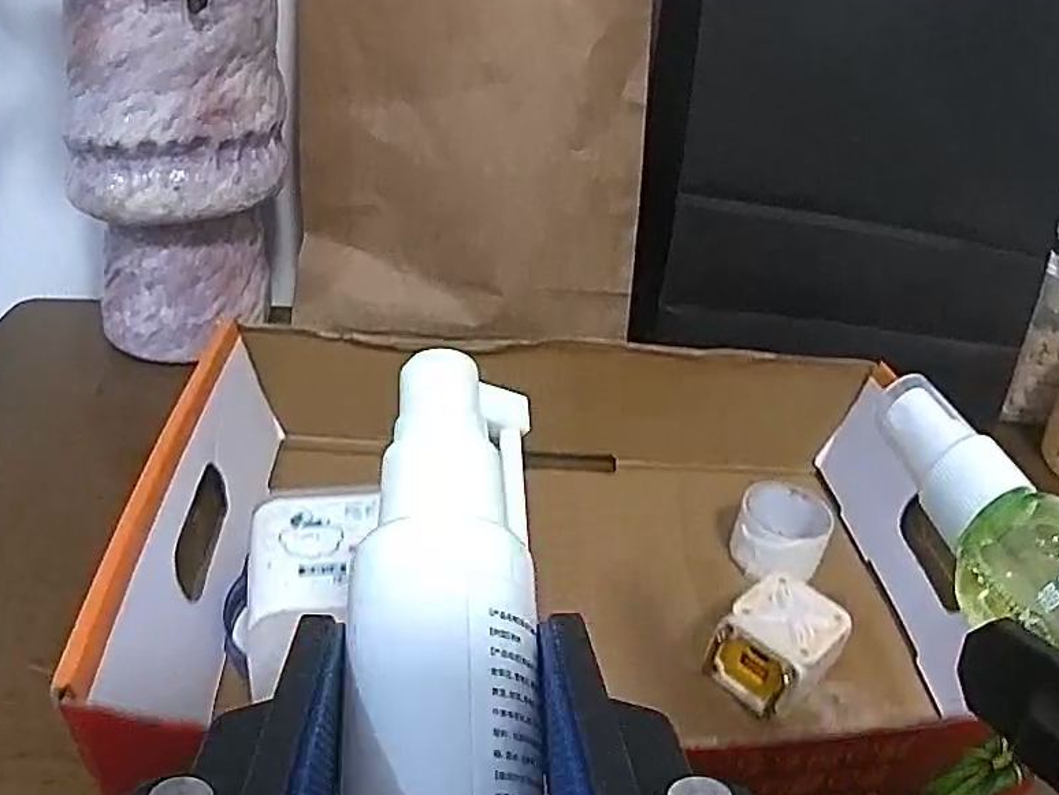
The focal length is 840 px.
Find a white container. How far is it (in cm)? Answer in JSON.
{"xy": [439, 771], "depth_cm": 9.6}
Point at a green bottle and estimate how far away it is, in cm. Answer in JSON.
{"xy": [1032, 561], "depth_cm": 12.1}
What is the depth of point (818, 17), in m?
0.364
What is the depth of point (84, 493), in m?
0.375
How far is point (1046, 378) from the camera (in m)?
0.459
